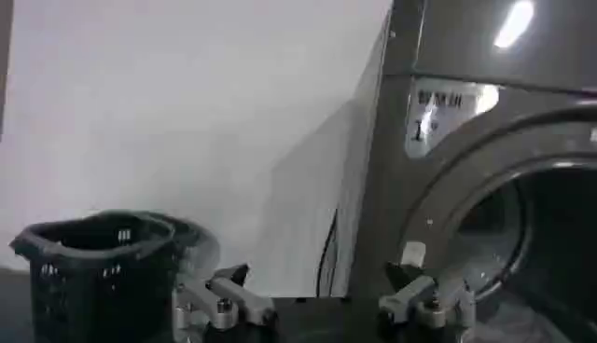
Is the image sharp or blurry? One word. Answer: Blurry
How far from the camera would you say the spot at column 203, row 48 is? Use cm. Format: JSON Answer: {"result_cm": 10.4}
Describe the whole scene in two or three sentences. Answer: A dark front-loading laundry machine with a round opening stands on the right, against a pale wall. A dark plastic basket with slots near its rim sits at the lower left. Two gripper jaws poke in along the bottom edge.
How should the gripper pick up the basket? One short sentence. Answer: Pinch one wall at the rim and lift slowly so it doesn't tip.
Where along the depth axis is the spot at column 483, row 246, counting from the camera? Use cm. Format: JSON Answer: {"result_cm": 9.5}
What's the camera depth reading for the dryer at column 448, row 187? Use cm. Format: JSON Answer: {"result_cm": 4.3}
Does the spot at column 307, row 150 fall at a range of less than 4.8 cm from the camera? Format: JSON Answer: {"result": false}
